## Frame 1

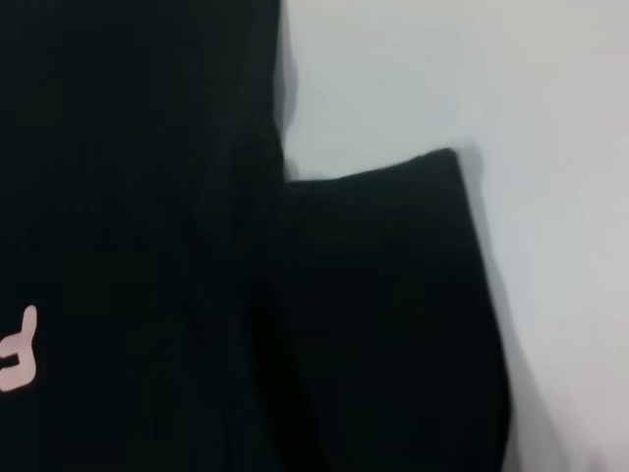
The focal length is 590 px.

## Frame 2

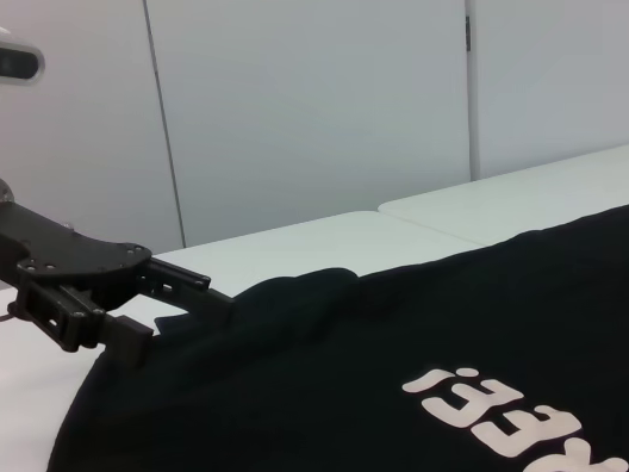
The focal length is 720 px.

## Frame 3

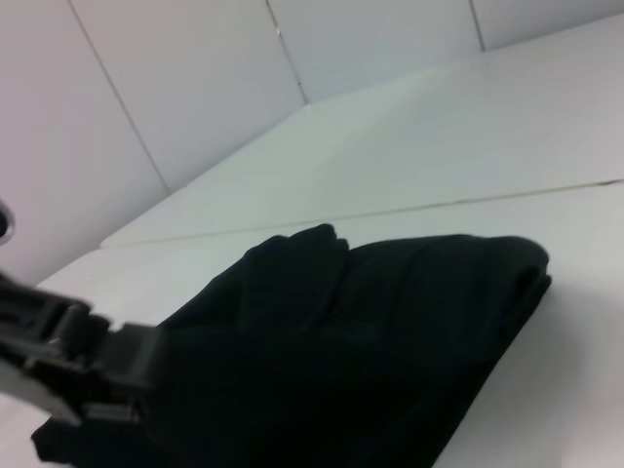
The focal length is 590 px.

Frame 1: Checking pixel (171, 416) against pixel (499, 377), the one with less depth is pixel (499, 377).
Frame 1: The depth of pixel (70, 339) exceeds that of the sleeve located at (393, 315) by 10 centimetres.
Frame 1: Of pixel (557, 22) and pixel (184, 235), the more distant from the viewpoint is pixel (184, 235).
